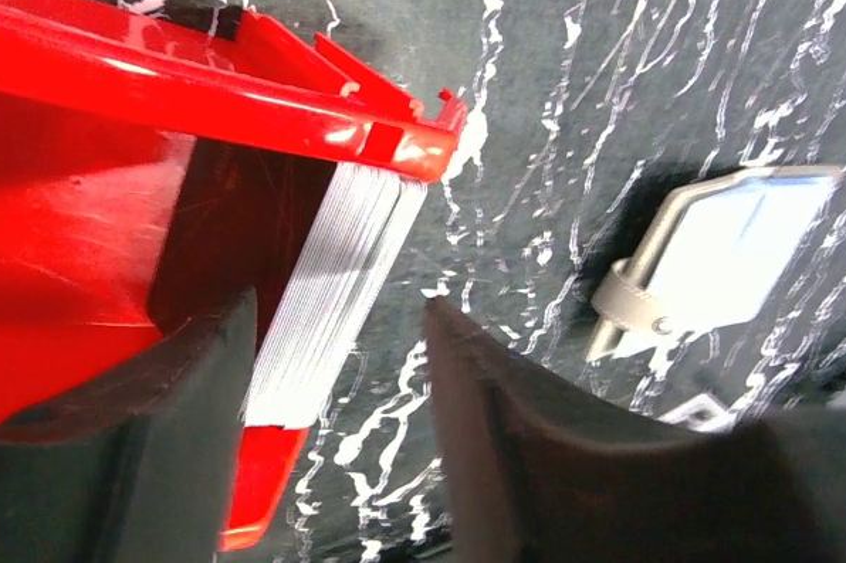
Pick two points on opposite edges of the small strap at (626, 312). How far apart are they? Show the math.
Actual size ≈ 2.2 cm
Endpoints: (612, 324), (650, 294)
Size in the image = √((650 - 612)² + (324 - 294)²) = 48 px
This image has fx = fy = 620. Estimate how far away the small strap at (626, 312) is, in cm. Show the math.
Depth = focal length × actual size / size in the image = 620 × 2.2 / 48 = 28.4 cm
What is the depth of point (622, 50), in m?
0.231
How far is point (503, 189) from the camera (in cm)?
24.6
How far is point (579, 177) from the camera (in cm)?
26.2
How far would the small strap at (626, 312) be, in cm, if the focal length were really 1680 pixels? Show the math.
Depth = focal length × actual size / size in the image = 1680 × 2.2 / 48 = 77.0 cm
